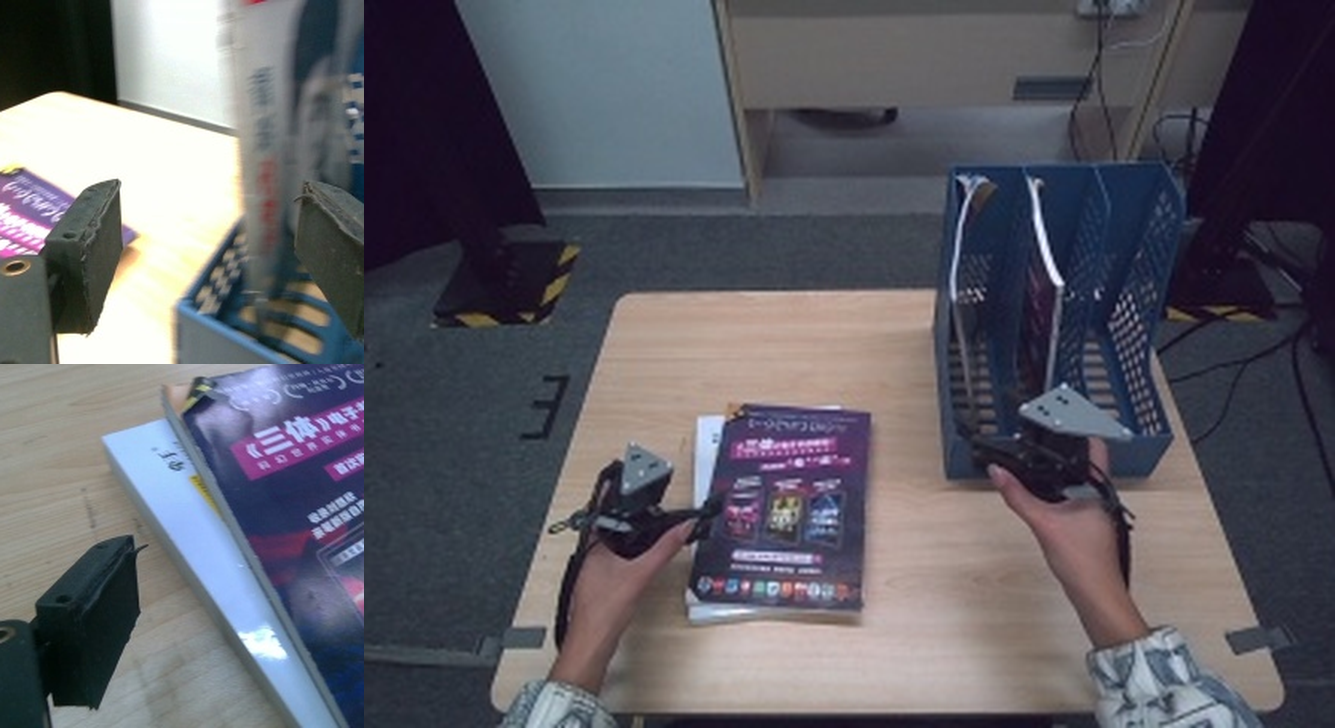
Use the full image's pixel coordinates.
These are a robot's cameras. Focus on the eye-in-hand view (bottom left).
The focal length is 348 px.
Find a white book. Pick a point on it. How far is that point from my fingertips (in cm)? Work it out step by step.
Where the fingertips would meet: pixel (250, 559), depth ≈ 11.4 cm
White book: pixel (202, 543), depth ≈ 14.5 cm
Forward = object depth − fingertip depth = 14.5 − 11.4 = 3.1 cm
Right of the fingertips ≈ -1.7 cm
Down from the fingertips ≈ -0.5 cm
Straight-line distance = √(forward² + right² + down²) = √(3.1² + (-1.7)² + (-0.5)²) = 3.6 cm
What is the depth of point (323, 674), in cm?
11.0
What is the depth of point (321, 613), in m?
0.12
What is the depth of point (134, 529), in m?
0.17
